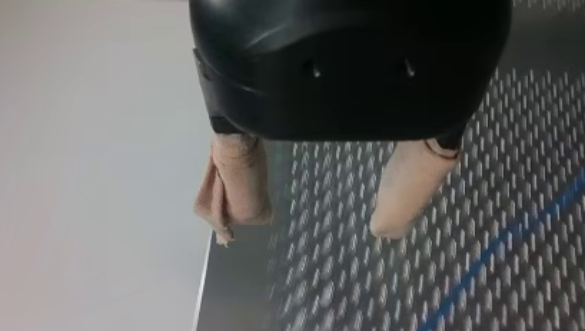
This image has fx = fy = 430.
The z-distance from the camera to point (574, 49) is 0.511 m.
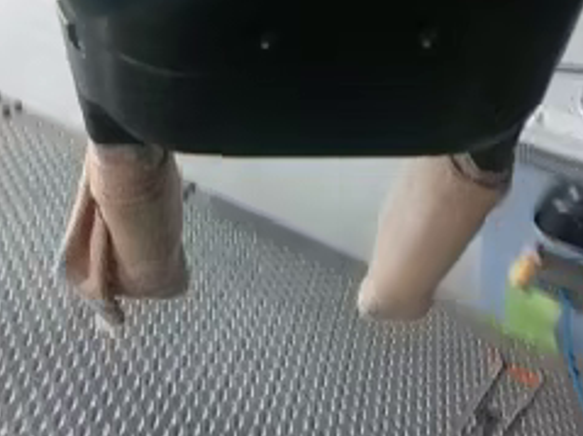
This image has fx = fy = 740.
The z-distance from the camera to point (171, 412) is 0.573 m.
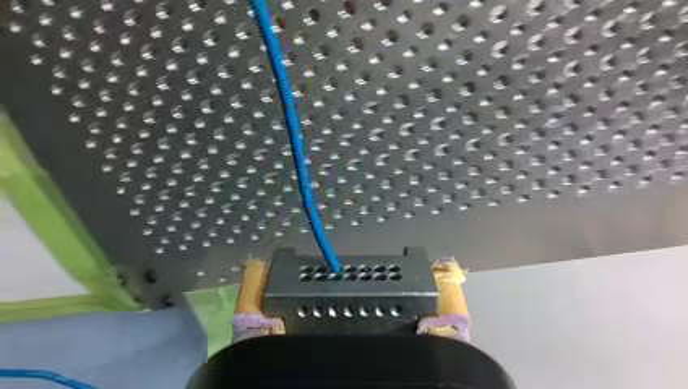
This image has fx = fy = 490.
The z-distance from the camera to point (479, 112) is 0.303 m.
